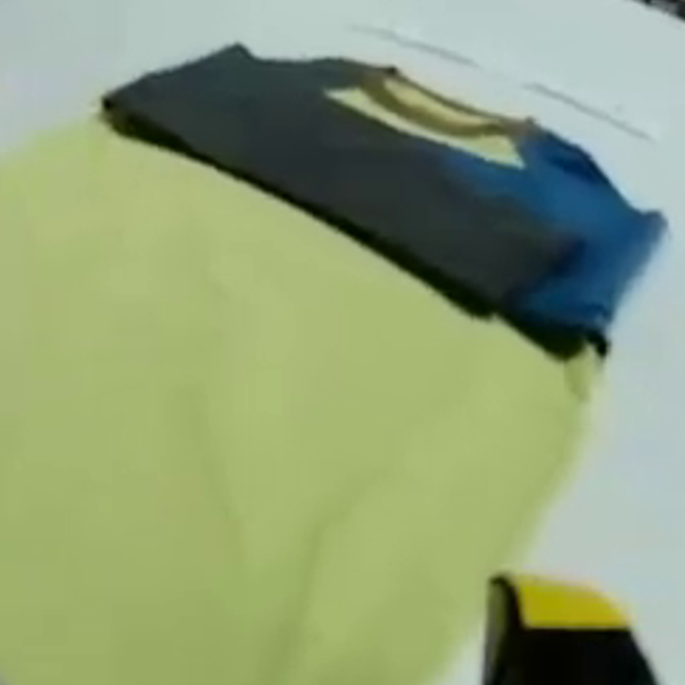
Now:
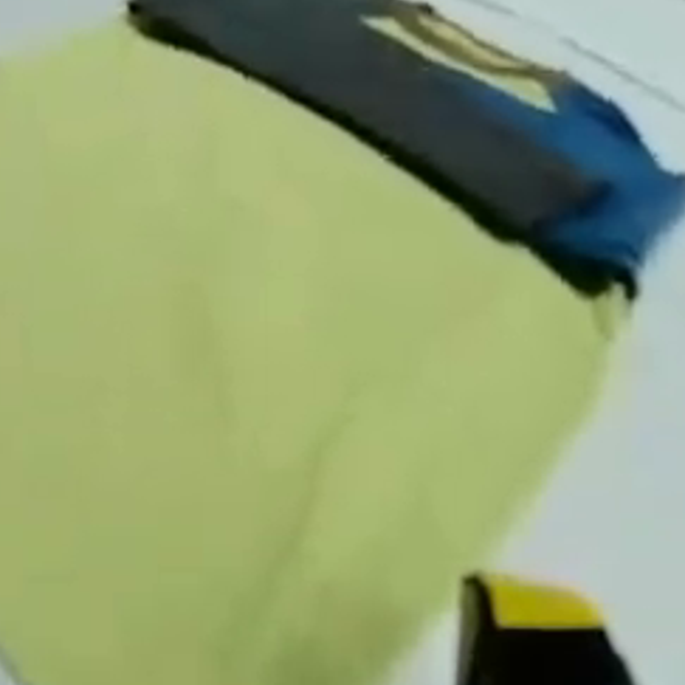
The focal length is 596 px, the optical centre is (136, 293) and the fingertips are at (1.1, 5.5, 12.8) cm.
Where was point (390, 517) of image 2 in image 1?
[384, 598]
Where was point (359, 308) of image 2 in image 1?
[344, 404]
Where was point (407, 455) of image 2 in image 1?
[396, 539]
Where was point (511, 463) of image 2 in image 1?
[493, 534]
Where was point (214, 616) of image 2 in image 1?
out of view
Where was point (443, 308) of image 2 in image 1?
[423, 395]
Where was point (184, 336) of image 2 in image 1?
[183, 444]
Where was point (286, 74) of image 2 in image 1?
[259, 167]
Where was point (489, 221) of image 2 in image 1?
[462, 298]
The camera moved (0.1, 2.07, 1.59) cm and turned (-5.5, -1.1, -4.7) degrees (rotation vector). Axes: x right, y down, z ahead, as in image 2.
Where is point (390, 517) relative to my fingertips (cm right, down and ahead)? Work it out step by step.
Match in image 1: (384, 598)
Lens distortion: too large to triangulate
Estimated depth ≈ 14.0 cm
Right of the camera ≈ 6.7 cm
Down from the camera ≈ 5.9 cm
Offset = (right, down, depth) - fingertips = (6.7, 5.9, 14.0) - (1.1, 5.5, 12.8) = (5.6, 0.4, 1.2) cm
Between the fingers? no
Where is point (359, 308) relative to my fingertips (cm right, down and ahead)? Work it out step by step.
Match in image 1: (344, 404)
Lens distortion: too large to triangulate
Estimated depth ≈ 18.6 cm
Right of the camera ≈ 7.3 cm
Down from the camera ≈ 0.5 cm
Offset = (right, down, depth) - fingertips = (7.3, 0.5, 18.6) - (1.1, 5.5, 12.8) = (6.2, -5.0, 5.8) cm
Between the fingers? no
